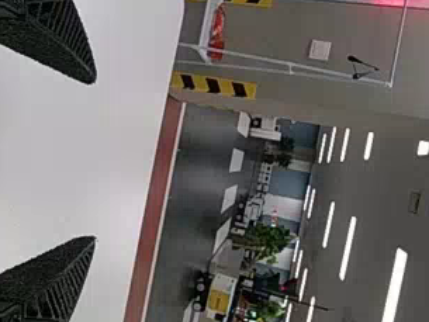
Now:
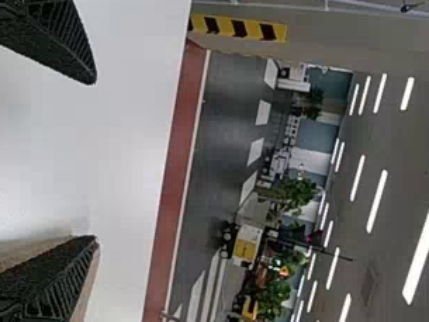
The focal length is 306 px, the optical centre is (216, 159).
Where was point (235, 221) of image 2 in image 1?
[209, 270]
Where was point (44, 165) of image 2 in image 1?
[41, 223]
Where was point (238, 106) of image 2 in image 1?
[212, 153]
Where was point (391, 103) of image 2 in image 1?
[356, 153]
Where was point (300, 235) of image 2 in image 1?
[275, 284]
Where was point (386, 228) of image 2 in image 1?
[357, 275]
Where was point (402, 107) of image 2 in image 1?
[366, 157]
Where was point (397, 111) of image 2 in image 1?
[361, 161]
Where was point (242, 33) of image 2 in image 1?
[216, 89]
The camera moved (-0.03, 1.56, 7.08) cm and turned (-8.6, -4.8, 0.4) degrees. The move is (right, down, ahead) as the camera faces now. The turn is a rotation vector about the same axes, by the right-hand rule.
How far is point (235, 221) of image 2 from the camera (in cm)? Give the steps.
In image 1: (209, 270)
Lens distortion: small
With the camera's turn undone = (209, 270) rotated by (8.6, 4.8, -0.4) degrees = (235, 220)
Shift in y = 220 - 221 = -1 px, too small to triangulate
Depth by eye ~ 654.6 cm
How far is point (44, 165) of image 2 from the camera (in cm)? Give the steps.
In image 1: (41, 223)
Lens distortion: small
With the camera's turn undone = (41, 223) rotated by (8.6, 4.8, -0.4) degrees = (77, 176)
Shift in x = 77 - 44 = 33 px
Pixels from centre = 77 - 216 = -139 px
Depth = (focal length * move right - pixels from centre * move ahead) / shift = (306 * (-0.03) - (-139) * 7.08) / 33 = (-9.18 - (-984.12)) / 33 = 974.94 / 33 = 29.5 cm
